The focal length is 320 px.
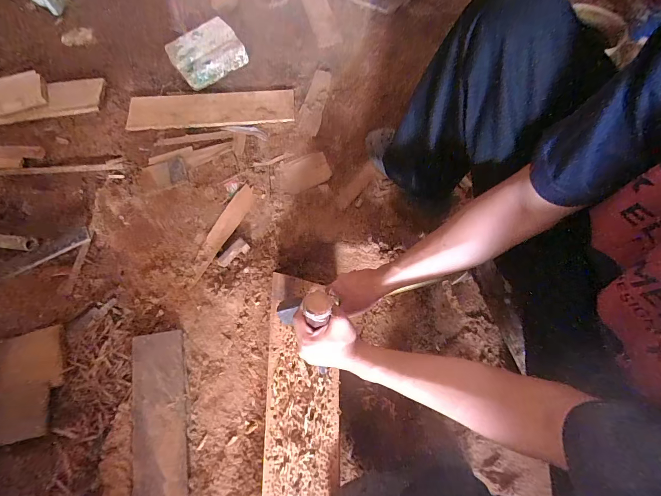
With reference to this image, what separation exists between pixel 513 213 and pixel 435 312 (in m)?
0.341

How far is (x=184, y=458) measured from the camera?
1.831 ft

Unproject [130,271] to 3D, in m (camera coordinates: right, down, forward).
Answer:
(-0.426, 0.048, 0.694)

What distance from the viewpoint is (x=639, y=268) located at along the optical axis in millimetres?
258

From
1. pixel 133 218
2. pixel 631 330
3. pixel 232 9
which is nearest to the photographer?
pixel 631 330

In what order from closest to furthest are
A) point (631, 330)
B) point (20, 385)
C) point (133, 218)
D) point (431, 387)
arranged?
point (631, 330) < point (431, 387) < point (20, 385) < point (133, 218)

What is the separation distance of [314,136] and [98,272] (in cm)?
57.8

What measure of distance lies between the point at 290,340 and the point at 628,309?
466 millimetres

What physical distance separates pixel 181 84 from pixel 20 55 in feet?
1.646

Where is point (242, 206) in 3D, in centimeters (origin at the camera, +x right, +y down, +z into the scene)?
(-19.9, -9.4, 73.1)

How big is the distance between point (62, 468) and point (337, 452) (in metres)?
0.464

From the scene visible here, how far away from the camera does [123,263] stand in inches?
27.74

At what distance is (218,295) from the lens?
655 mm

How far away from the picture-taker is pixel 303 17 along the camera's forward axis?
96.5 centimetres

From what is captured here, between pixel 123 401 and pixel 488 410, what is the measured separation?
58.8 centimetres

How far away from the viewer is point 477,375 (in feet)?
1.180

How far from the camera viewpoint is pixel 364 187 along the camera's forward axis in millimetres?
792

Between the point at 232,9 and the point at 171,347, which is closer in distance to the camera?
the point at 171,347

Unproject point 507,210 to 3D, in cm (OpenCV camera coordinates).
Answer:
(20.7, -4.4, 37.1)

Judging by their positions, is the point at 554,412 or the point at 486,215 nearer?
the point at 554,412

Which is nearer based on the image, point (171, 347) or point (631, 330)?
point (631, 330)

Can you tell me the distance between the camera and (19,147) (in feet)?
2.516

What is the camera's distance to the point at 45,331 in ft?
2.103
